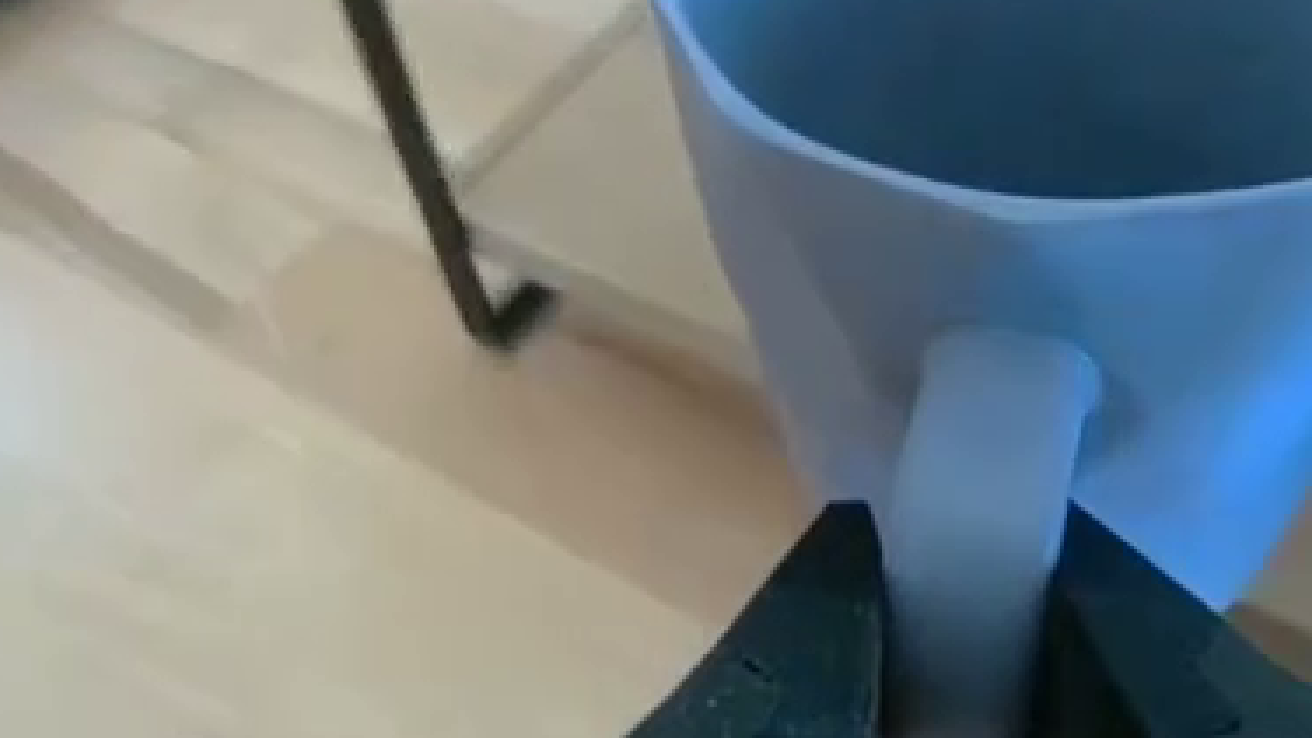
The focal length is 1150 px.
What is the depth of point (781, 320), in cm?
11.5
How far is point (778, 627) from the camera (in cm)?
7.7
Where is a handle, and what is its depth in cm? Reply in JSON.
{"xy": [1005, 396], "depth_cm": 9.6}
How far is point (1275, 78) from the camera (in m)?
0.15
